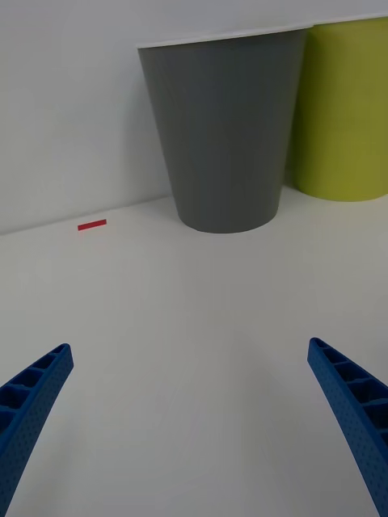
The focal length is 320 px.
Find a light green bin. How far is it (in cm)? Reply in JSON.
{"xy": [343, 108], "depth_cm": 40.8}
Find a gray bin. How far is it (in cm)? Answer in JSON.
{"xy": [221, 133], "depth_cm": 35.6}
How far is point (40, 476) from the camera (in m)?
0.209
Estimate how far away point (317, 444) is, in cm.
20.8
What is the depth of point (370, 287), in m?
0.324
